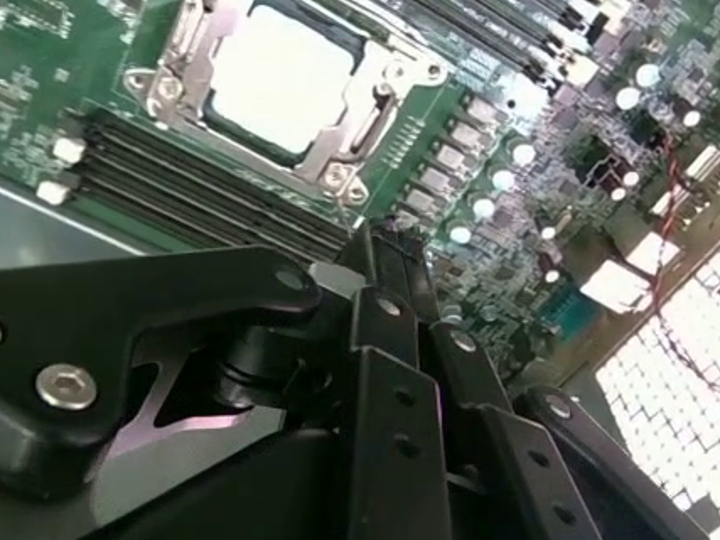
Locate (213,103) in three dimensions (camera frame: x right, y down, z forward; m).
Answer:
(-0.054, -0.061, 0.247)

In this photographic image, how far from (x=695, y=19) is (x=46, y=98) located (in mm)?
237

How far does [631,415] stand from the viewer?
0.820ft

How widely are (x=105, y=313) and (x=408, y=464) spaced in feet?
0.140

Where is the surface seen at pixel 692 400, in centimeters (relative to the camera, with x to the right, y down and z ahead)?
(11.3, 4.4, 22.8)

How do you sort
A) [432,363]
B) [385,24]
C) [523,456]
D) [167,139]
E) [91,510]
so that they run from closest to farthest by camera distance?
[91,510]
[523,456]
[432,363]
[385,24]
[167,139]

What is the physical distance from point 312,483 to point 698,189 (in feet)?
0.755

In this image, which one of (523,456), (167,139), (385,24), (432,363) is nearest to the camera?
(523,456)

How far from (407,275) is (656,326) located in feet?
0.510

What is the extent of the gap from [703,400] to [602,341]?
60 millimetres

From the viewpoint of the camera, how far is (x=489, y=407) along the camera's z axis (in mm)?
102

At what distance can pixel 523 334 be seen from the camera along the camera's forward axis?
11.99 inches

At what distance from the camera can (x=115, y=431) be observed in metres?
0.071

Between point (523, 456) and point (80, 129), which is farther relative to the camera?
point (80, 129)

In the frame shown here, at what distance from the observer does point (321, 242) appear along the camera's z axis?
0.925ft

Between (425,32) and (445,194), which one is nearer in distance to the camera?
(425,32)

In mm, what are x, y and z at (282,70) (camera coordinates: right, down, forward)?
(-27, -70, 238)

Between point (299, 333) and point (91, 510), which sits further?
point (299, 333)

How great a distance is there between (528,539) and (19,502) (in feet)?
0.188

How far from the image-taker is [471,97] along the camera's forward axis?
25.1cm

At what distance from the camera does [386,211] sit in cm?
27.8

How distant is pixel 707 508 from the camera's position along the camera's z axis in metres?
0.205

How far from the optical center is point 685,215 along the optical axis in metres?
0.263
